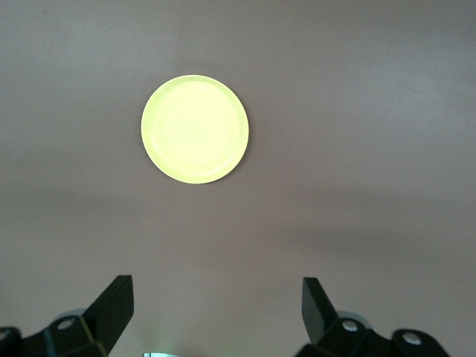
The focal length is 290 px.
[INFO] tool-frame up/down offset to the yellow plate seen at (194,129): up 10.7 centimetres
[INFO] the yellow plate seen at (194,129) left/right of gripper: left
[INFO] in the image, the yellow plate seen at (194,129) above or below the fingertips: above
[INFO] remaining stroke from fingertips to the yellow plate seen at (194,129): 36.1 centimetres
